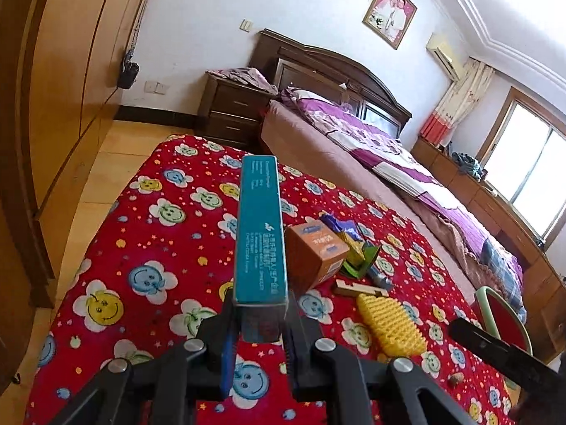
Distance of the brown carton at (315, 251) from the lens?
21.4 cm

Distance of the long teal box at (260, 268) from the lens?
9.4 cm

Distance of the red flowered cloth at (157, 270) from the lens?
19.0 cm

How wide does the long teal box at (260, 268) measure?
1.9 cm

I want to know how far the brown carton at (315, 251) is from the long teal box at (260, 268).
12.8 cm

